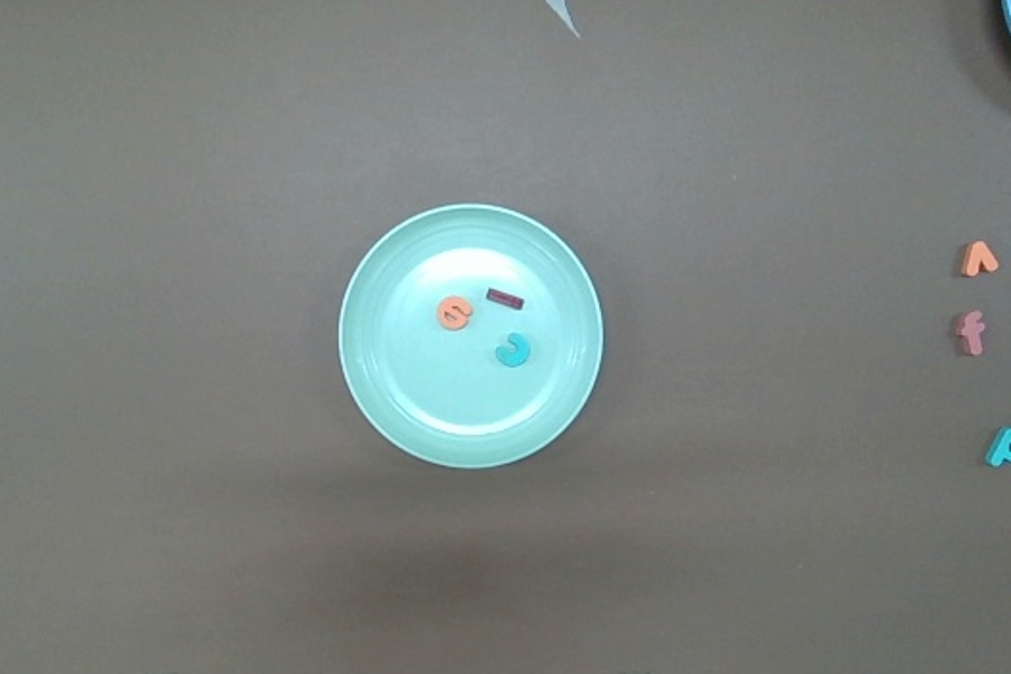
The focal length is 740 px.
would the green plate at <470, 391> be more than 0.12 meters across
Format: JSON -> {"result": true}
